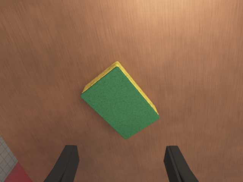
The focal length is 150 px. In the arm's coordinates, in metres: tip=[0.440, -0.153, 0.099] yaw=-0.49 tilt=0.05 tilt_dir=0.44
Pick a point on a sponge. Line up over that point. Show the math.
Sponge: pixel (120, 101)
Going straight down, the gripper lands at: (120, 112)
Error right in the picture ≈ 0.000 m
Error up in the picture ≈ 0.016 m
Picture right, in the arm's axes = (cos(yaw), sin(yaw)) = (cos(-0.49), sin(-0.49)) = (0.882, -0.471)
Picture up, in the arm's axes = (-sin(yaw), cos(yaw)) = (0.471, 0.882)
Move = error right · picture right + error up · picture up = 0.000 · (0.882, -0.471) + 0.016 · (0.471, 0.882) = (0.008, 0.014) m
Target = tip + move = (0.440, -0.153) + (0.008, 0.014) = (0.448, -0.139) m
Length of the move = √(0.008² + 0.014²) = 0.016 m
Already lined up (within 0.02 m)? 0.016 < 0.02, so yes
